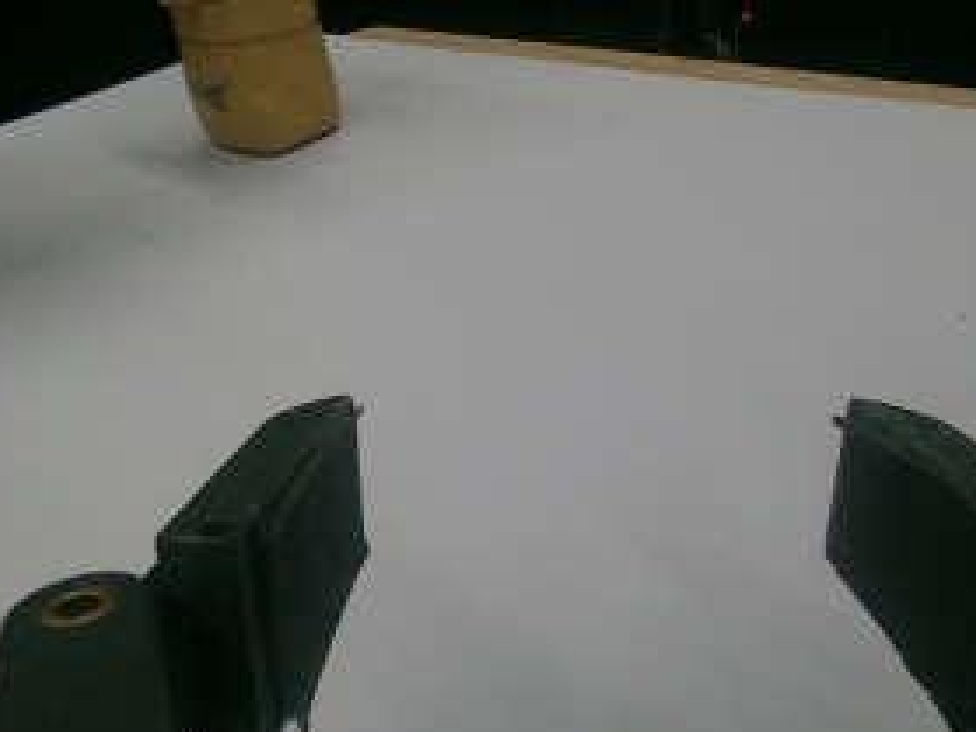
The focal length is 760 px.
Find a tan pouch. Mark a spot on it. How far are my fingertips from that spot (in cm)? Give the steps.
Where the fingertips would meet: pixel (589, 478), depth ≈ 11.2 cm
Tan pouch: pixel (257, 61), depth ≈ 38.2 cm
Ahead = object depth − fingertip depth = 38.2 − 11.2 = 27.0 cm
Right of the fingertips ≈ -14.6 cm
Down from the fingertips ≈ -19.1 cm
Total distance = √(ahead² + right² + down²) = √(27.0² + (-14.6)² + (-19.1)²) = 36.2 cm
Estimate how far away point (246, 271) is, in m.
0.313
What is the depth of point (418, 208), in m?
0.345
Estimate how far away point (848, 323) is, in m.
0.247
